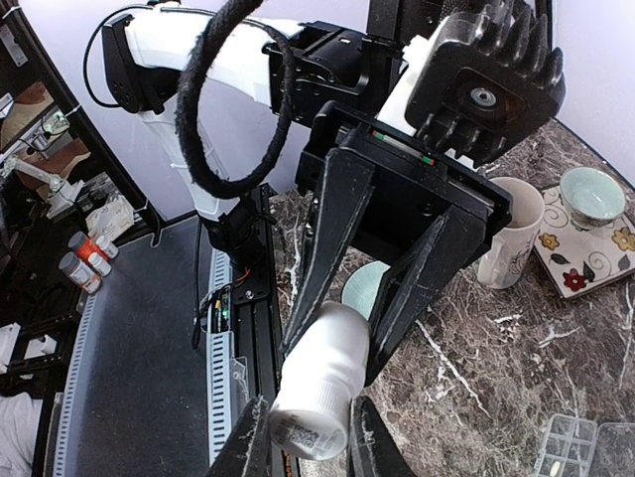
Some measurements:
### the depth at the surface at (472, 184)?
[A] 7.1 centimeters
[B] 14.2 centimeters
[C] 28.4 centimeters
B

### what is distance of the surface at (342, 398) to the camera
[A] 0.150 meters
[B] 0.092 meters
B

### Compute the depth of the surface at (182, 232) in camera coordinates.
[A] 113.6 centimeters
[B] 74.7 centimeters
B

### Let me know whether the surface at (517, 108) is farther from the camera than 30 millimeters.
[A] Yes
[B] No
A

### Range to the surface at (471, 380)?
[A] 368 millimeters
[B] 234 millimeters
A

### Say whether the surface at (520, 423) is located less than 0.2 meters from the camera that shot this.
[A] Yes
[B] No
B

